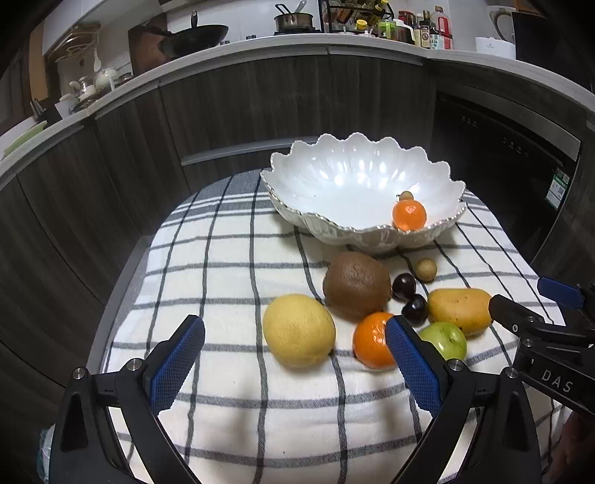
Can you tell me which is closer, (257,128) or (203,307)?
(203,307)

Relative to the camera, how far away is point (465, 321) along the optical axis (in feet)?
0.51

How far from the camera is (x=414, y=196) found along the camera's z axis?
328mm

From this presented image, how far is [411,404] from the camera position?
0.449 ft

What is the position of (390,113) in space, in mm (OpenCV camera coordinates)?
(353, -516, 677)

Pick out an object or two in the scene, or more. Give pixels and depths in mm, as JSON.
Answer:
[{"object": "brown kiwi", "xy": [355, 285], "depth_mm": 183}, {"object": "mango", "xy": [459, 307], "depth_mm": 164}, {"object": "checked cloth", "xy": [223, 268], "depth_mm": 265}, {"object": "lemon", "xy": [298, 330], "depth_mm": 151}, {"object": "green fruit", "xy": [446, 339], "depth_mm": 135}, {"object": "white scalloped bowl", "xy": [324, 179], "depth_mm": 376}]

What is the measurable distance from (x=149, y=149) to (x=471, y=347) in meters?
1.05

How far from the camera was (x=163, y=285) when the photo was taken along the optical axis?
25.2 centimetres

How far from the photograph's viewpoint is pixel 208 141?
73.1 cm

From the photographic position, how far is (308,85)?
0.61 metres

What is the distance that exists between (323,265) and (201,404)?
19.2 cm

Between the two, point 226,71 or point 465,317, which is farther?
point 226,71

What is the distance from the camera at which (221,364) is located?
0.18 metres

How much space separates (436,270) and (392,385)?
13.3 centimetres

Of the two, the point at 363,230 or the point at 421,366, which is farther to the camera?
the point at 363,230

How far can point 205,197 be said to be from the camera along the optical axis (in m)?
0.40

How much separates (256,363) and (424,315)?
0.16 meters

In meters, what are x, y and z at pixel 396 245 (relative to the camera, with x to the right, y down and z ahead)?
(0.105, -0.008, 0.220)
